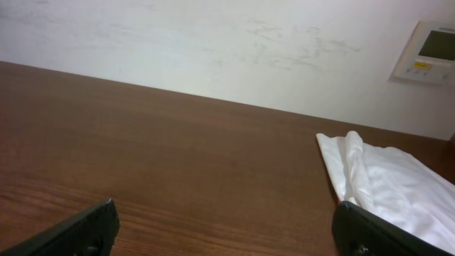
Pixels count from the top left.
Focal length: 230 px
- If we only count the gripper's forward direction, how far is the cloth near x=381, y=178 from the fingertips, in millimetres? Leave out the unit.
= 248
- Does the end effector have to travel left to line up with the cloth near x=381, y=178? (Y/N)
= N
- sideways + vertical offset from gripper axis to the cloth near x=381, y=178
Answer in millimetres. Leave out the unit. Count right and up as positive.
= (264, -170)
